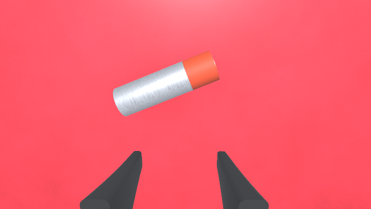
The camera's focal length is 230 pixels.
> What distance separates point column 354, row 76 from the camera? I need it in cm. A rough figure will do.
Looking through the camera, point column 354, row 76 is about 17 centimeters away.
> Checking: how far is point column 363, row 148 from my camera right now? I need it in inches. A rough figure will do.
Relative to the camera, point column 363, row 148 sits at a depth of 7 inches.
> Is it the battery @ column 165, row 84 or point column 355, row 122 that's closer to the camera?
In this photo, of the battery @ column 165, row 84 and point column 355, row 122, the one closer to the camera is the battery @ column 165, row 84.
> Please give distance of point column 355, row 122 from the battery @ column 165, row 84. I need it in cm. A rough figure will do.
The battery @ column 165, row 84 lies at a distance from point column 355, row 122 of about 15 centimeters.
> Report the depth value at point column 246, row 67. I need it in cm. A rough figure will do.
Point column 246, row 67 lies at roughly 17 centimeters from the camera.
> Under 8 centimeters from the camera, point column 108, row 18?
No.
